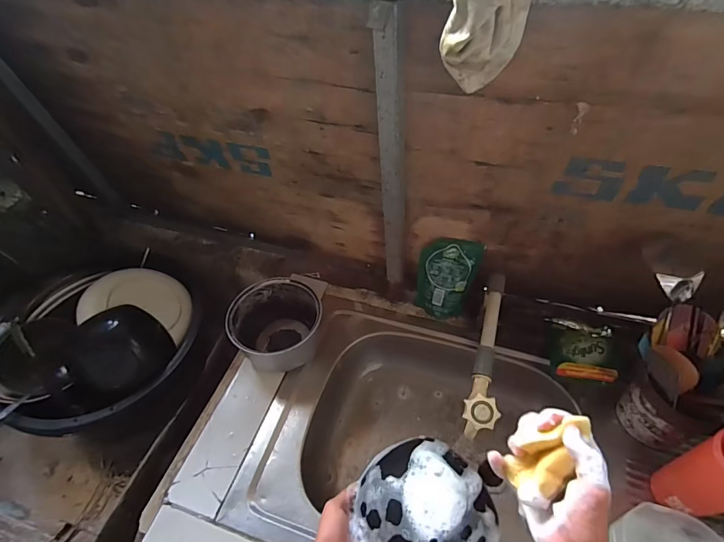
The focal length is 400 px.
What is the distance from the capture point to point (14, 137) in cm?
99.1

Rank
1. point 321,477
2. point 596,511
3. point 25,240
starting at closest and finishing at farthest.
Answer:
point 596,511 → point 321,477 → point 25,240

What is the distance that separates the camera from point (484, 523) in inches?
19.04

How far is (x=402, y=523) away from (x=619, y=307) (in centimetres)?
60.4

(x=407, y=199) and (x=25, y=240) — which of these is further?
(x=25, y=240)

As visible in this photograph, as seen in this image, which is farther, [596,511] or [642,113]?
[642,113]

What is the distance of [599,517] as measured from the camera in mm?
334

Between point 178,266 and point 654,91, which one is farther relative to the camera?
point 178,266

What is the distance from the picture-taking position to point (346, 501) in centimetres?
52.2

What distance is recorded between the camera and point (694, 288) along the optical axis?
0.571 metres

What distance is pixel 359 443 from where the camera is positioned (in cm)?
78.9

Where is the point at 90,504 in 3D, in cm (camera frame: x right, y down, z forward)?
(-53.4, 46.0, 78.7)

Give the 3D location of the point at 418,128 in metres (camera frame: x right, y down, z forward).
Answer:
(0.082, -0.208, 0.583)

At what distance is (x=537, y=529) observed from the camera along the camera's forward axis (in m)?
0.381

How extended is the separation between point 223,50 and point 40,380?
69.9cm

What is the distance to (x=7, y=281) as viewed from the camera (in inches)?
48.13

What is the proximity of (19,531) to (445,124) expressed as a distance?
1.067 metres

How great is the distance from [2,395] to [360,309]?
70.4 centimetres

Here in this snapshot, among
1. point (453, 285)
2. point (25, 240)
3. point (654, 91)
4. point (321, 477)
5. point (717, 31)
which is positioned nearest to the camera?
point (717, 31)

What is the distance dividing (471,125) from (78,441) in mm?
983

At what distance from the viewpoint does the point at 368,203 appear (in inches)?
30.08

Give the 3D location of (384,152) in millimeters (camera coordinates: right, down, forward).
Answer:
(33, -177, 595)

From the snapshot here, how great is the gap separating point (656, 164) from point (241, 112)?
63.0 cm
